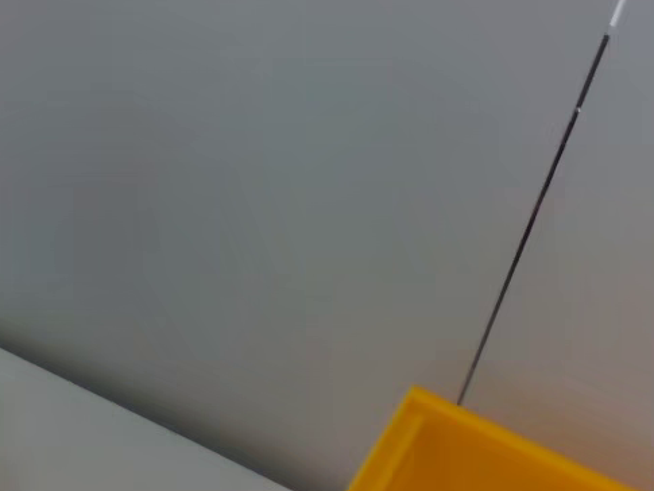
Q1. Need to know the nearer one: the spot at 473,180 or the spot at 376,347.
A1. the spot at 473,180

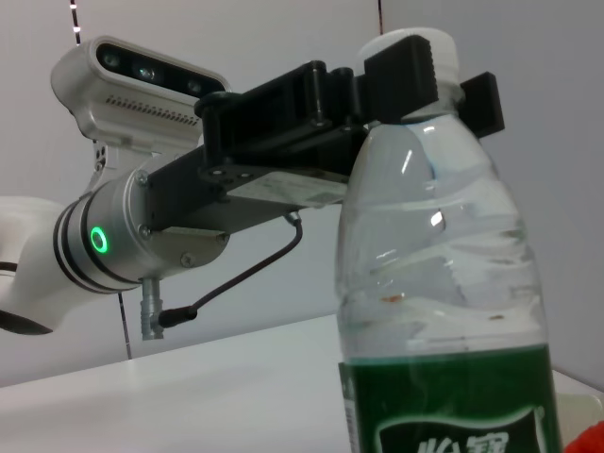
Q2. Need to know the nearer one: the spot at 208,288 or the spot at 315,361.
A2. the spot at 315,361

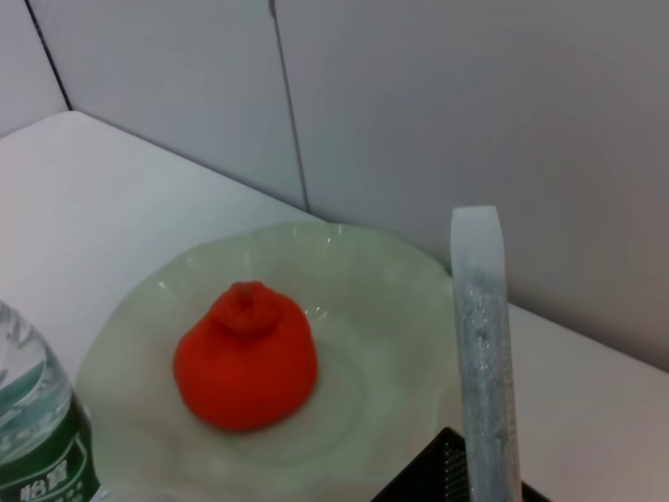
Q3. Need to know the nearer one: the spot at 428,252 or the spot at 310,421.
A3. the spot at 310,421

